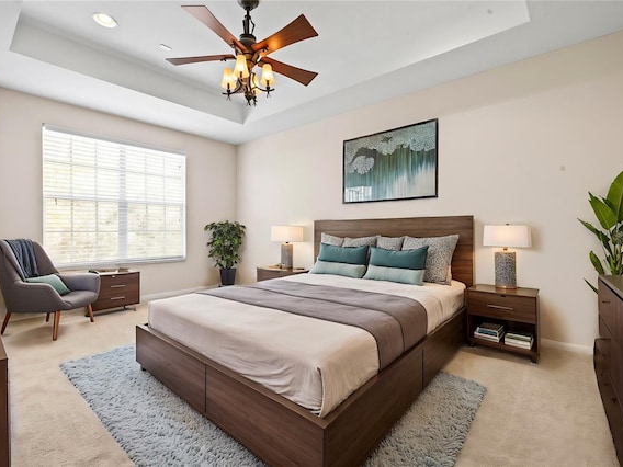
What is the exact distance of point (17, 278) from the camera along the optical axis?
3194mm

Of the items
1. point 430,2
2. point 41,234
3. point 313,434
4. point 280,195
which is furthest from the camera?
point 280,195

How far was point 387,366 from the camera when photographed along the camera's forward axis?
1833 millimetres

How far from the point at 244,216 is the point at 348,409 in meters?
5.05

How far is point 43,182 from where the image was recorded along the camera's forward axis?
3.96m

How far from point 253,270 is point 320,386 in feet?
15.4

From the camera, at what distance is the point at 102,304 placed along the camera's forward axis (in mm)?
4029

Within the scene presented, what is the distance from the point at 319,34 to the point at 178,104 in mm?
2131

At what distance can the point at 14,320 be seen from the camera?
370cm

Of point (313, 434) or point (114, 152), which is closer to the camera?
point (313, 434)

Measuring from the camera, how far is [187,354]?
2.00 metres

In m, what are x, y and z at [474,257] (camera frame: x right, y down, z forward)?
(1.78, 0.26, 3.49)

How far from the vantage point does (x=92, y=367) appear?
8.38 ft

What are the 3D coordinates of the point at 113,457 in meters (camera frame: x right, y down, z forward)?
(-1.02, 1.15, 1.59)

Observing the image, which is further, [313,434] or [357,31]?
[357,31]

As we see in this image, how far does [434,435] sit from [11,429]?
2426 mm

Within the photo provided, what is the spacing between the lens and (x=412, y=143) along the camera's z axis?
3.90 meters

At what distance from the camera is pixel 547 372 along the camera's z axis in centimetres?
259

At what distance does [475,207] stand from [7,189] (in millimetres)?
5442

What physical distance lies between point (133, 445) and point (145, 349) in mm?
864

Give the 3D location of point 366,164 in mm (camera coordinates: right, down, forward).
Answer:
(748, -932, 4294)

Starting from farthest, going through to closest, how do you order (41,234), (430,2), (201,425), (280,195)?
(280,195)
(41,234)
(430,2)
(201,425)
